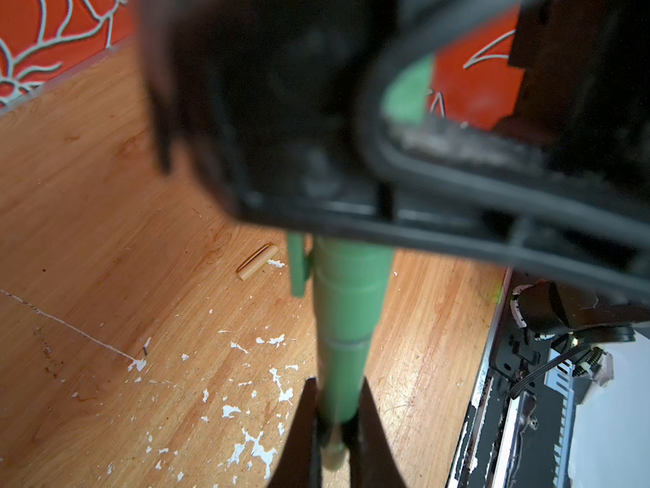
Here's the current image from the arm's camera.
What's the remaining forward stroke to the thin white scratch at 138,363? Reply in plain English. Projected onto the approach axis, the distance from the fingertips to the thin white scratch at 138,363 comes to 14.0 centimeters.
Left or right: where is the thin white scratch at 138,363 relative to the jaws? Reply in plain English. With respect to the fingers, the thin white scratch at 138,363 is located on the left.
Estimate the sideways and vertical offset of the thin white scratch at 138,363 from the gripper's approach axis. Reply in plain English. The sideways and vertical offset from the gripper's axis to the thin white scratch at 138,363 is 20.2 centimeters to the left and 15.6 centimeters down.
